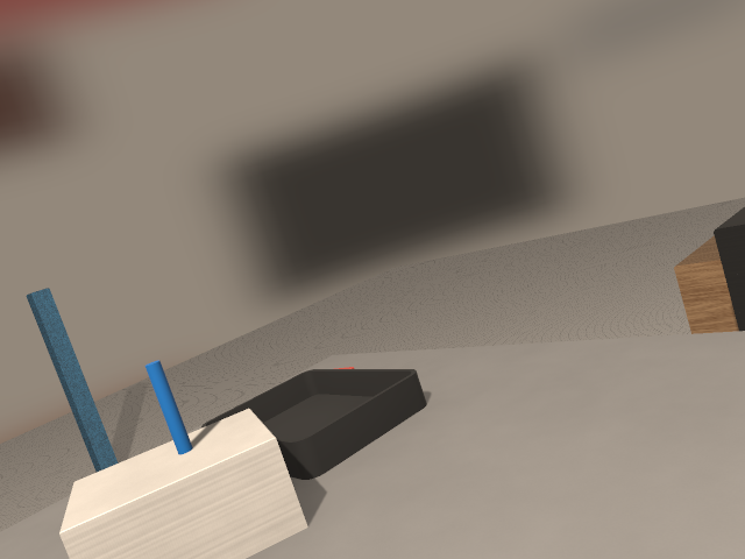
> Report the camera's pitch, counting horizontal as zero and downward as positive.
7°.
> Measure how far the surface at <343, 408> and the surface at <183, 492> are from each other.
7.8 in.
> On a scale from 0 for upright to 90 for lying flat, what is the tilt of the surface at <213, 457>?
89°.
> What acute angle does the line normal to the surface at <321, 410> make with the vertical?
0°.
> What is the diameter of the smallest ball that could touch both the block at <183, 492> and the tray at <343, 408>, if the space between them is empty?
0.3 in.
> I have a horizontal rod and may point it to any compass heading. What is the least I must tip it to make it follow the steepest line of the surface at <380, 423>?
90°.
